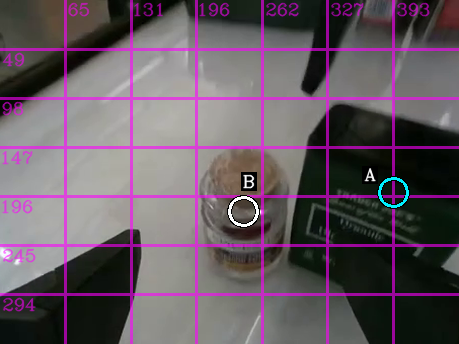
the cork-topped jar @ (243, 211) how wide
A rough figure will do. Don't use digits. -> four centimetres
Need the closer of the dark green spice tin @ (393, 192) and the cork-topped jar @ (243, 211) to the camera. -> the dark green spice tin
